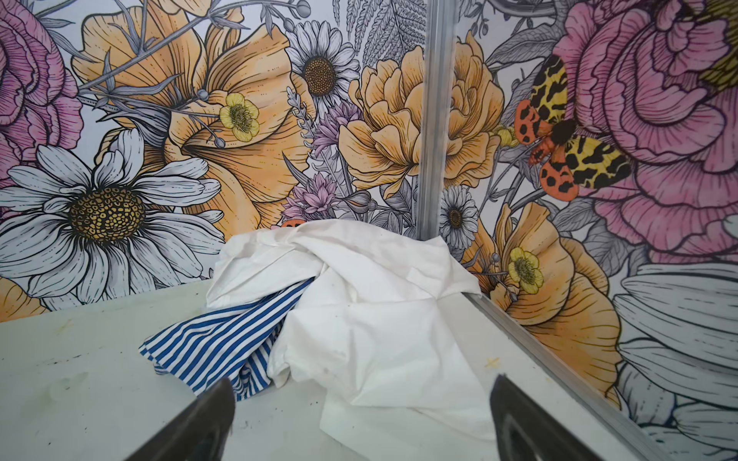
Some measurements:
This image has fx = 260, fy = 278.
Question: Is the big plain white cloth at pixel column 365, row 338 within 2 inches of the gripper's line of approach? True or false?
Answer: false

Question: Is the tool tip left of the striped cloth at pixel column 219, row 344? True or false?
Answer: false

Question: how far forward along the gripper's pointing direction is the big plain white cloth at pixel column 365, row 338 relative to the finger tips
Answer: roughly 4.9 inches

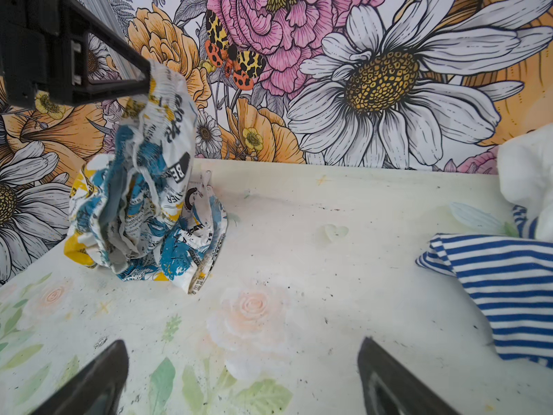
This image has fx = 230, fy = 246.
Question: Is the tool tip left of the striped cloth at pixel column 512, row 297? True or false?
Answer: true

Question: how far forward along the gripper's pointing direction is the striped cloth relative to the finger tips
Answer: roughly 2.9 inches

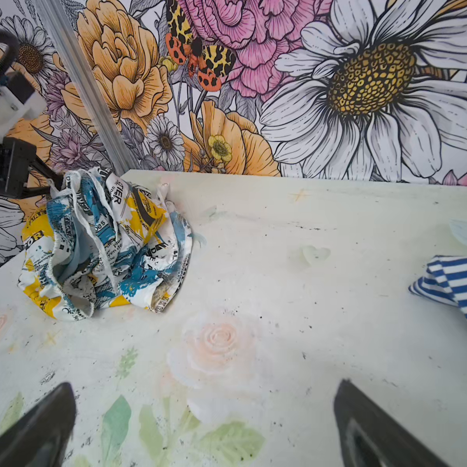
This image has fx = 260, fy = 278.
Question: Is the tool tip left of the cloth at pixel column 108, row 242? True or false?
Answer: false

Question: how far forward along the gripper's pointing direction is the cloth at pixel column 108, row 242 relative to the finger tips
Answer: roughly 9.5 inches

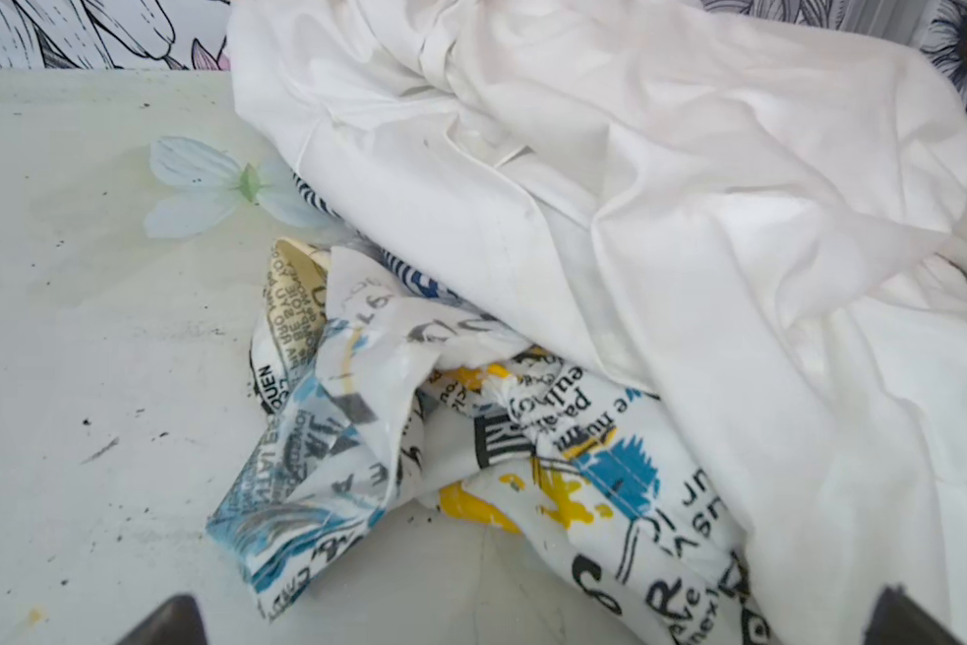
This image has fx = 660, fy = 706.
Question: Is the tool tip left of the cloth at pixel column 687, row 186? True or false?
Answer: true

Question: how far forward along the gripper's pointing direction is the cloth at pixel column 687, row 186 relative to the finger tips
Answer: roughly 4.4 inches

